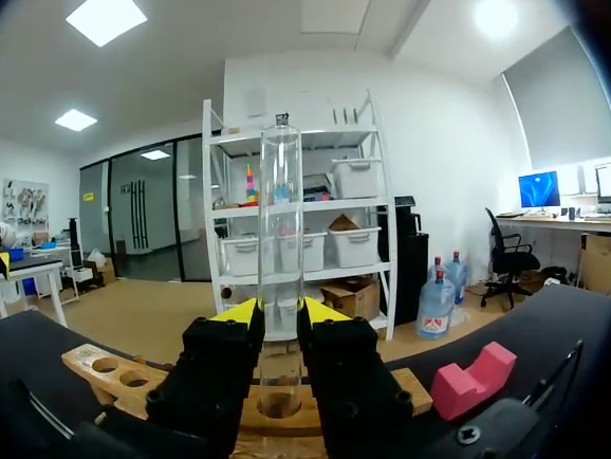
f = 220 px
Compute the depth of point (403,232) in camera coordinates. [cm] It's about 165.4 cm away.
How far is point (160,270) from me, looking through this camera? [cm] It's roughly 302.4 cm from the lens.
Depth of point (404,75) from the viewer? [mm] Roughly 1712 mm from the viewpoint.
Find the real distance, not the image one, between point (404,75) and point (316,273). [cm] My estimate is 208.3 cm.
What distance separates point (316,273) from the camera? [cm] Around 131.1 cm.
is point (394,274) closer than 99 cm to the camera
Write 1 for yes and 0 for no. 0
